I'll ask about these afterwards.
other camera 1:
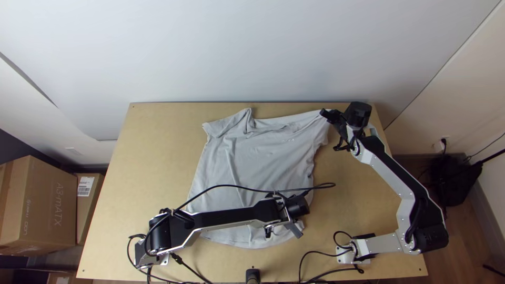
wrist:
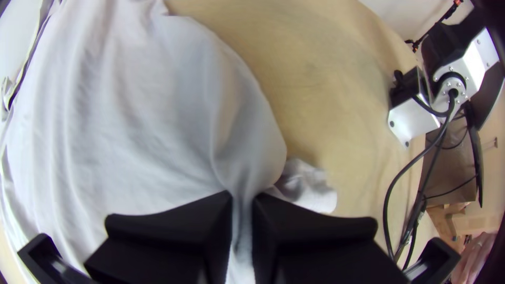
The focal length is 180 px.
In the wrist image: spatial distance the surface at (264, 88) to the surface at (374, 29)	30.0 centimeters
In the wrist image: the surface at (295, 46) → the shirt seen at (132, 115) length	17.9 centimeters
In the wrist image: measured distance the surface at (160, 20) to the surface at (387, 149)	29.3 centimeters
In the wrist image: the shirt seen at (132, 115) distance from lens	13.6 centimeters
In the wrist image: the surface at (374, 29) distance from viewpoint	22.4 centimeters
